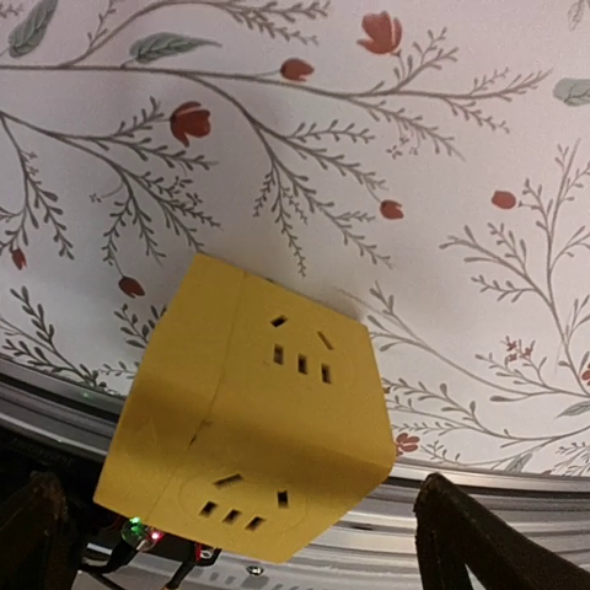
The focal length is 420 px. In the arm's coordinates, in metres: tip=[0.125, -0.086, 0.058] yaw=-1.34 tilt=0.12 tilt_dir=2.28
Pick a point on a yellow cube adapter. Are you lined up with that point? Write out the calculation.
Yellow cube adapter: pixel (252, 435)
Where the gripper would land: (241, 505)
Error right in the image ≈ 0.003 m
Error up in the image ≈ 0.028 m
Image right, in the arm's axes = (cos(yaw), sin(yaw)) = (cos(-1.34), sin(-1.34)) = (0.229, -0.973)
Image up, in the arm's axes = (-sin(yaw), cos(yaw)) = (0.973, 0.229)
Move = error right × image right + error up × image up = 0.003 × (0.229, -0.973) + 0.028 × (0.973, 0.229) = (0.028, 0.003) m
New position = tip + move = (0.125, -0.086) + (0.028, 0.003) = (0.153, -0.083) m
Distance to move = √(0.028² + 0.003²) = 0.028 m
Lined up (within 0.02 m)? 0.028 ≥ 0.02, so no
